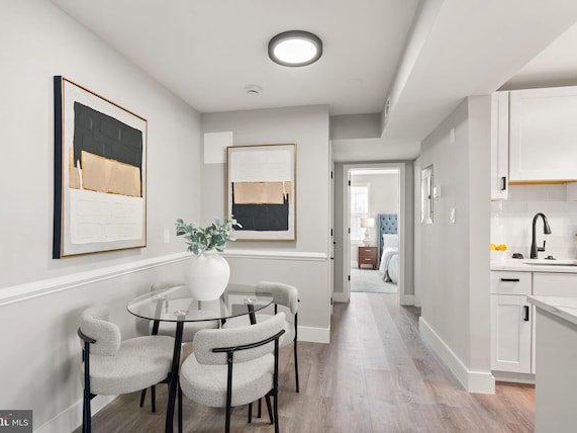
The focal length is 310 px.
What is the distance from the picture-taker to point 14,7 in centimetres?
158

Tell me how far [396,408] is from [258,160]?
8.32 feet

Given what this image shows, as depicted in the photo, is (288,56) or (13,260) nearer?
(13,260)

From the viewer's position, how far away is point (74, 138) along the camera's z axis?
1.88m

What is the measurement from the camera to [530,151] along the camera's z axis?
2.53 meters

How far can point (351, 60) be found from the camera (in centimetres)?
243

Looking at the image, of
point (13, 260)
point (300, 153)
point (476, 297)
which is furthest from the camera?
point (300, 153)

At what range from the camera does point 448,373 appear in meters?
2.61

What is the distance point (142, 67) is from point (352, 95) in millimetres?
1919

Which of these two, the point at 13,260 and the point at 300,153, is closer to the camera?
the point at 13,260

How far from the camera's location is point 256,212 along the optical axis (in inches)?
134

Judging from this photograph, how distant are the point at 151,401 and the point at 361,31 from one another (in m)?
2.91

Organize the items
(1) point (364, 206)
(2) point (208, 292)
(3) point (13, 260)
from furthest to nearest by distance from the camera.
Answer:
(1) point (364, 206), (2) point (208, 292), (3) point (13, 260)

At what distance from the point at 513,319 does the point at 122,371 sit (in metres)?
2.73

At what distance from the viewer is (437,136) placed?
10.4ft

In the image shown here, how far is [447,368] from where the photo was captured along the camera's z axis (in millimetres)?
2696

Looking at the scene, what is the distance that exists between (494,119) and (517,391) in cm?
211

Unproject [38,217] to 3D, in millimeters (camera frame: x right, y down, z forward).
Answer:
(-1377, 2, 1704)

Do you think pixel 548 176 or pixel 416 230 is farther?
pixel 416 230

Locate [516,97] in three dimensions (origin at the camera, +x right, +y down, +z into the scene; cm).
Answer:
(184, -96, 253)

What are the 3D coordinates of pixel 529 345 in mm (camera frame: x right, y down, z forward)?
(1844, 988, 2403)

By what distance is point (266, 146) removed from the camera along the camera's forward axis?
11.1 ft

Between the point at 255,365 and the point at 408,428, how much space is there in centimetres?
107
